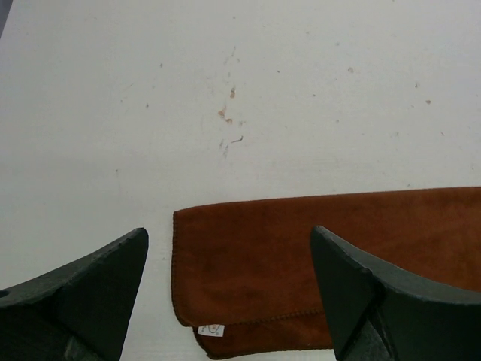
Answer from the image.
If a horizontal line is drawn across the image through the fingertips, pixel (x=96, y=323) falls below it.
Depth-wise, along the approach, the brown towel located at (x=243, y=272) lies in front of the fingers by 49 millimetres.
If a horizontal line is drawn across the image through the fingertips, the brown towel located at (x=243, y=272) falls below it.
